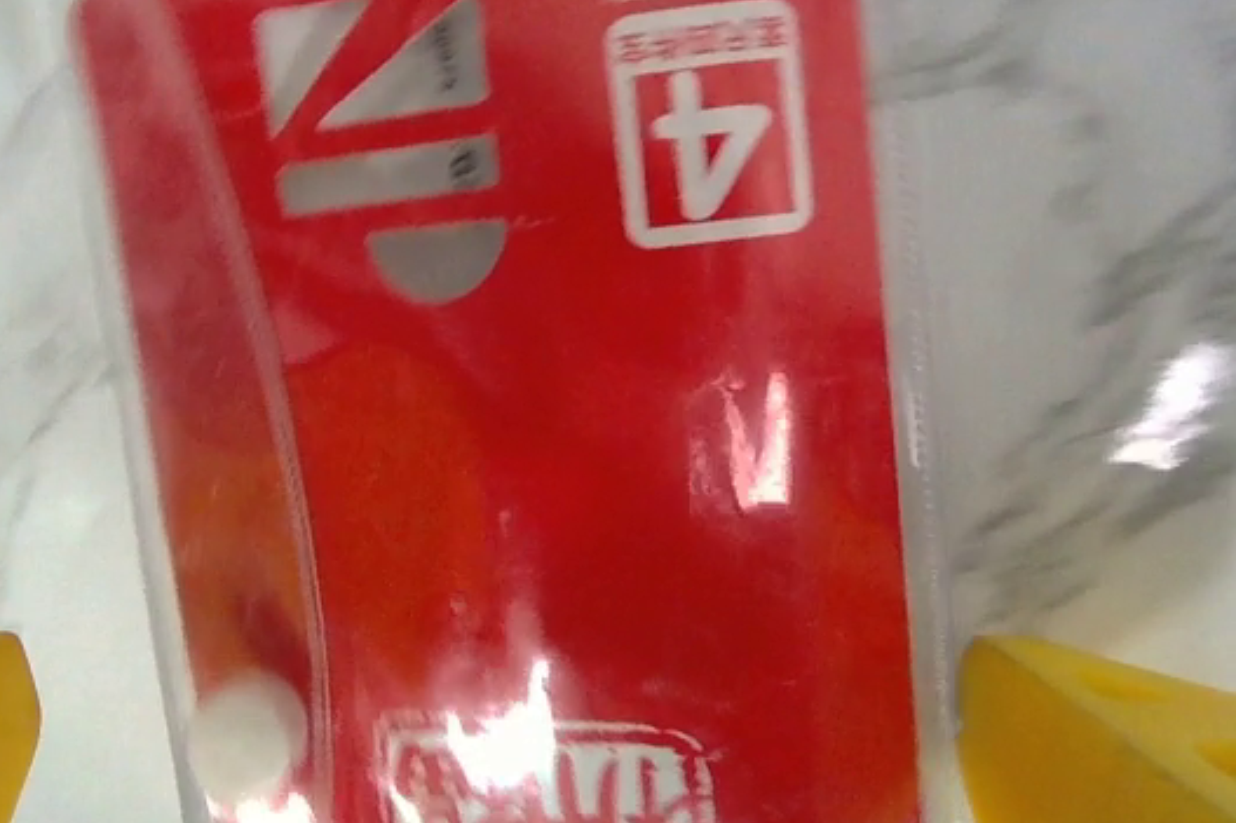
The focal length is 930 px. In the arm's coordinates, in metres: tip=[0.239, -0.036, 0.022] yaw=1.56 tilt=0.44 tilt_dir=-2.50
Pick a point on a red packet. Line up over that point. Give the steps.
Red packet: pixel (510, 348)
Where the gripper would land: (508, 661)
Error right in the picture ≈ 0.002 m
Error up in the picture ≈ 0.034 m
Picture right, in the arm's axes = (cos(yaw), sin(yaw)) = (cos(1.56), sin(1.56)) = (0.011, 1.000)
Picture up, in the arm's axes = (-sin(yaw), cos(yaw)) = (-1.000, 0.011)
Move = error right × picture right + error up × picture up = 0.002 × (0.011, 1.000) + 0.034 × (-1.000, 0.011) = (-0.034, 0.002) m
New position = tip + move = (0.239, -0.036) + (-0.034, 0.002) = (0.205, -0.034) m
Length of the move = √((-0.034)² + 0.002²) = 0.034 m
Lined up before moving (within 0.02 m)? 0.034 ≥ 0.02, so no
